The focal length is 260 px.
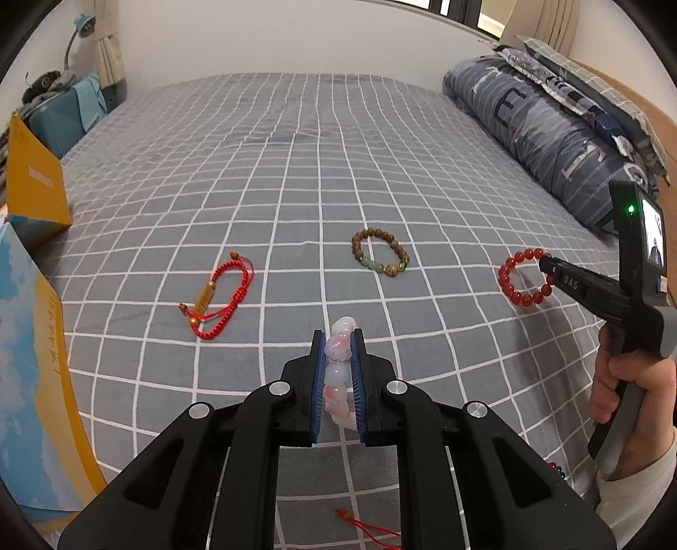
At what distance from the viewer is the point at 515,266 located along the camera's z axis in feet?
0.90

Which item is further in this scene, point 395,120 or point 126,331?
point 395,120

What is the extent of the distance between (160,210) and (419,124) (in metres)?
0.70

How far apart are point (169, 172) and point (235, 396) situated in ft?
1.25

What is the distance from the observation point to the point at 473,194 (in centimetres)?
39.3

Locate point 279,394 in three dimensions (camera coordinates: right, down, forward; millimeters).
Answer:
(-17, 34, 71)

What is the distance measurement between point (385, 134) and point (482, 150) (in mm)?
315

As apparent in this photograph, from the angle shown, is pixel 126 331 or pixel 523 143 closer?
pixel 126 331

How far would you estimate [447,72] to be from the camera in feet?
2.57

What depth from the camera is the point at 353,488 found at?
0.405 feet

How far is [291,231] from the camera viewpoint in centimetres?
26.7

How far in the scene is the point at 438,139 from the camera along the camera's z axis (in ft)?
1.92

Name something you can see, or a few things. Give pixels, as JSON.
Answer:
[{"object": "red cord bracelet", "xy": [218, 292]}, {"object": "multicolour bead bracelet", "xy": [556, 467]}]

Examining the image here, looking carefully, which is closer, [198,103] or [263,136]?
[263,136]

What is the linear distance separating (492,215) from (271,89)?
30.27 inches

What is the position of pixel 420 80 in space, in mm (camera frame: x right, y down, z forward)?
(356, -841, 829)

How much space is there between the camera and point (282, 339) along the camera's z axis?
0.18 metres

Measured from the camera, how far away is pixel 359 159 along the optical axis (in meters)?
0.42
